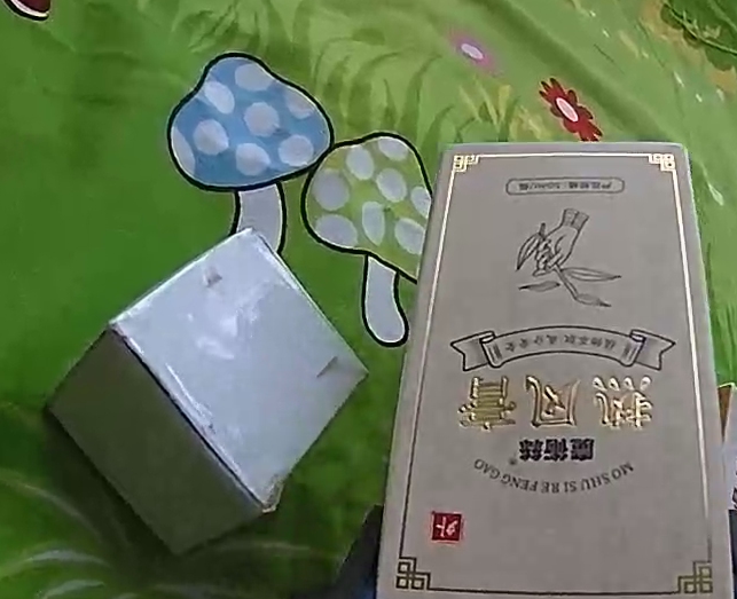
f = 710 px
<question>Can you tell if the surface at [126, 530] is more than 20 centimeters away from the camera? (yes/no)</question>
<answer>no</answer>
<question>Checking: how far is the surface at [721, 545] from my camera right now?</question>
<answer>Looks like 8.5 centimeters.</answer>
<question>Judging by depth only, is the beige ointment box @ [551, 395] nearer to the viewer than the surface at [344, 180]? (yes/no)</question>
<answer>yes</answer>
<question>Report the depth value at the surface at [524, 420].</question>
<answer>About 10.4 centimeters.</answer>
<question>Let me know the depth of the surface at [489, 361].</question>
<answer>About 11.2 centimeters.</answer>
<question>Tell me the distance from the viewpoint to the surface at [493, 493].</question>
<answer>Roughly 9.9 centimeters from the viewpoint.</answer>
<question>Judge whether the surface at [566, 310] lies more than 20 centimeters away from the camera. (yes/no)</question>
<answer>no</answer>
